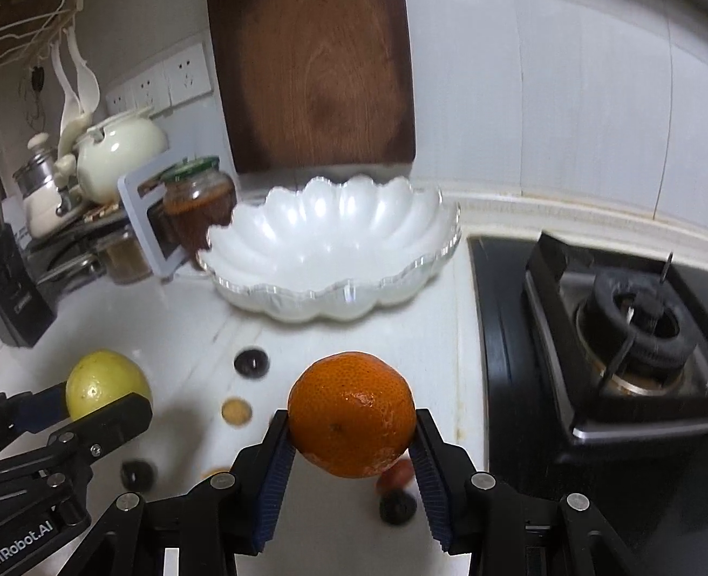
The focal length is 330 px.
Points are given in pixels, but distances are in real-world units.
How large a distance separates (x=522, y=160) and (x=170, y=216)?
47.2 centimetres

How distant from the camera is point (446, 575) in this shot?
0.12 meters

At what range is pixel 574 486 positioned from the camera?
0.15m

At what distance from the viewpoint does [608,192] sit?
378 millimetres

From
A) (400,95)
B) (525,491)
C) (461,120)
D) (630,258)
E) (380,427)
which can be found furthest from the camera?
(461,120)

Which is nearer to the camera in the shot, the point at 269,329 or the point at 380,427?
the point at 380,427

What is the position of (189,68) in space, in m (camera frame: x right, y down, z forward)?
(-0.253, -0.354, 0.393)

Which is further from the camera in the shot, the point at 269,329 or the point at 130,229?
the point at 130,229

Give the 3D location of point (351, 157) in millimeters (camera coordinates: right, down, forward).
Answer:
(-4, -175, 422)

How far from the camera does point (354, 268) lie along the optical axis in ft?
1.22

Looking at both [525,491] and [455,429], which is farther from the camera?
[455,429]

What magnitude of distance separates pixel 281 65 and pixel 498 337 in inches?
16.27

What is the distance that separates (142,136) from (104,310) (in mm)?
263

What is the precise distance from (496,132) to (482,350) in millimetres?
303

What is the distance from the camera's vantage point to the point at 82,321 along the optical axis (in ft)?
1.26

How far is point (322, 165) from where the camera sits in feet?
1.43

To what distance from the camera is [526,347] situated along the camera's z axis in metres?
0.25

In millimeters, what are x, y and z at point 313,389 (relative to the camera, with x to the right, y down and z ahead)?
(-13, 32, 102)

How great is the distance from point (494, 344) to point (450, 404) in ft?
0.24

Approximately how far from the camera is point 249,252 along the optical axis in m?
0.40

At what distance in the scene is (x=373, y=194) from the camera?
0.45 metres

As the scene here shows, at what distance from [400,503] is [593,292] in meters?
0.23

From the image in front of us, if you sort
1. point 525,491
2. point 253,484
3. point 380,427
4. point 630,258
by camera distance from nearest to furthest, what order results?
point 253,484
point 380,427
point 525,491
point 630,258
